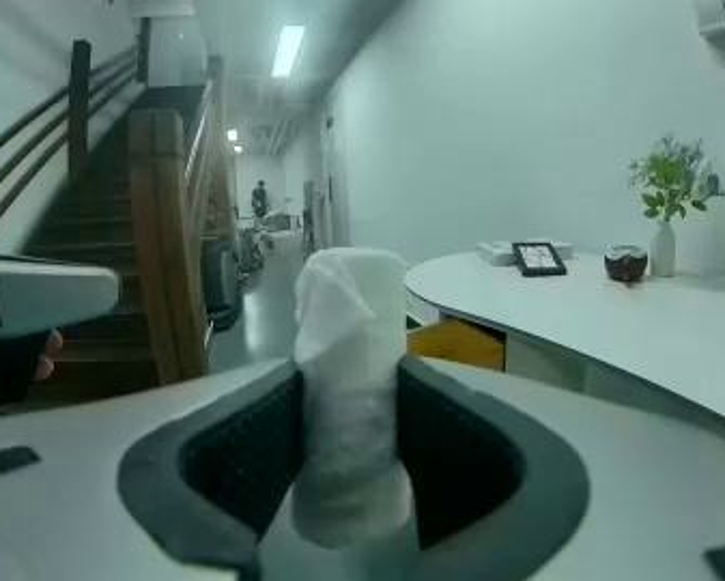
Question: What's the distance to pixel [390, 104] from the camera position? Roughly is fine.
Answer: 1.96 m

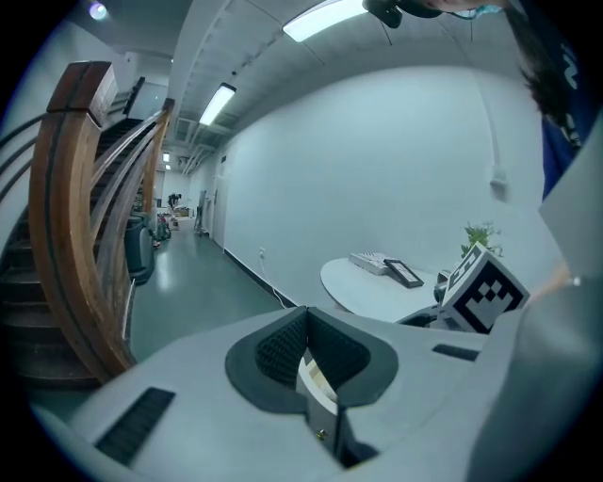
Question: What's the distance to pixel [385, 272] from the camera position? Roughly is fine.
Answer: 0.52 m

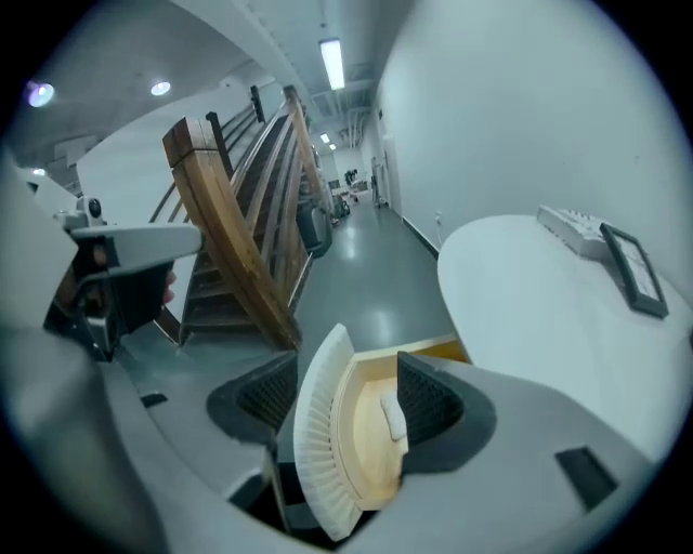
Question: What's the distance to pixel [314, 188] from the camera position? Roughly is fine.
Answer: 2.26 m

